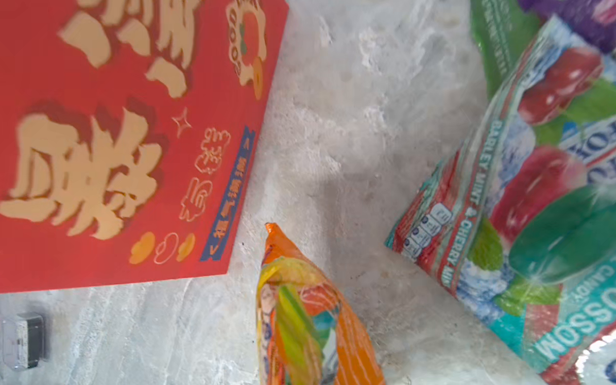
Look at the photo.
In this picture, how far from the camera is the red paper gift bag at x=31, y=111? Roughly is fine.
Roughly 13 cm.

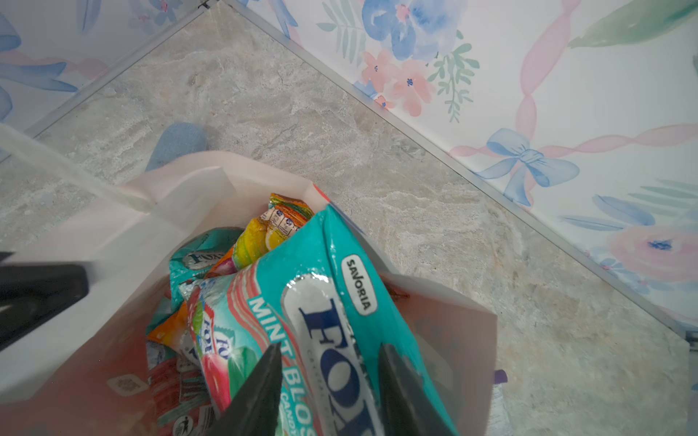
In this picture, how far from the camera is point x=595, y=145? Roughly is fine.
Roughly 36 cm.

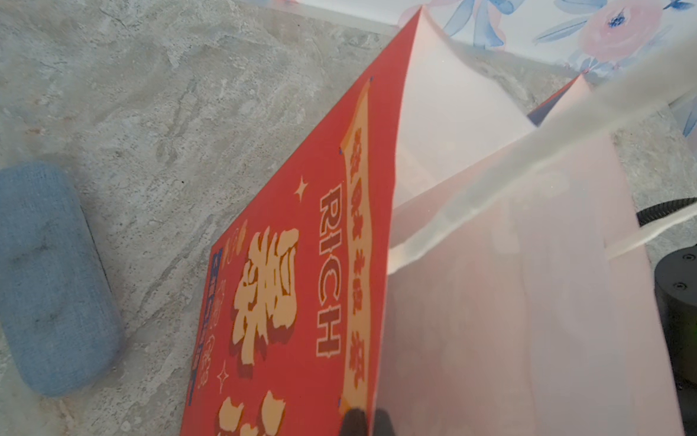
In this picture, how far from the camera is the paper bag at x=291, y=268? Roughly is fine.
Roughly 14 cm.

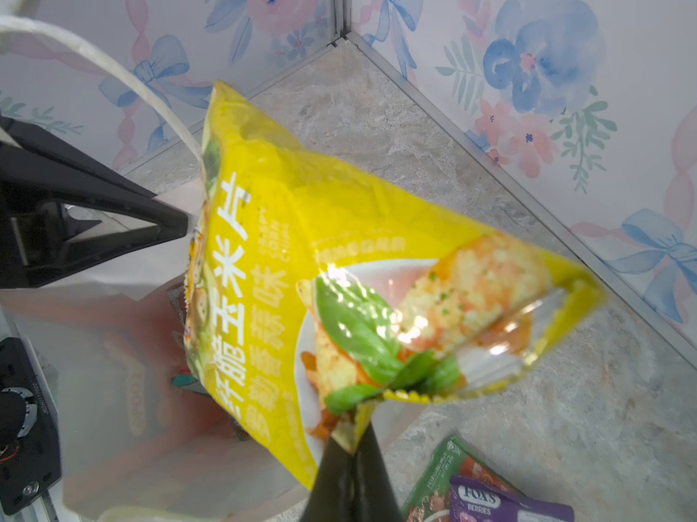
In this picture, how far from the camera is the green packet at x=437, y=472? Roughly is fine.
Roughly 35 cm.

